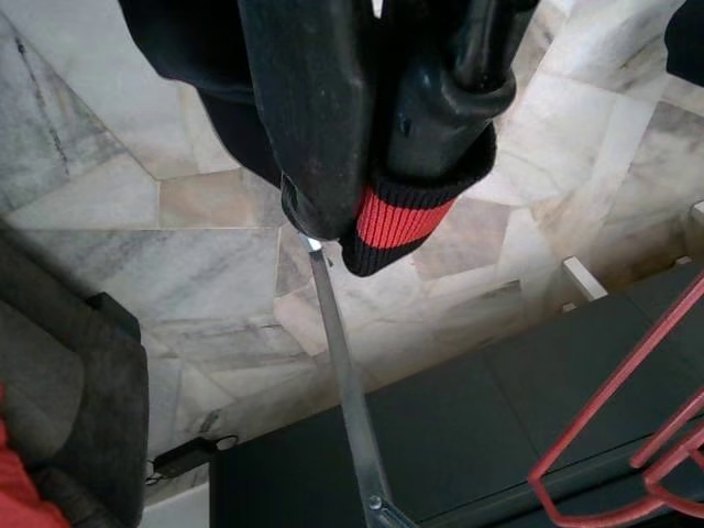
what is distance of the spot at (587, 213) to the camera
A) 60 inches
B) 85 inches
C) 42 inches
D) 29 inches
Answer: C
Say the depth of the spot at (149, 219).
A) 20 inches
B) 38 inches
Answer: B
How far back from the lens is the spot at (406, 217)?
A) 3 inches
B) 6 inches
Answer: A
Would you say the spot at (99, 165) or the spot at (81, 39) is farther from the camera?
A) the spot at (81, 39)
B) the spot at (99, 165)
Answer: B
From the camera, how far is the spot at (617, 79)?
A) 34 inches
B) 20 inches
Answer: A
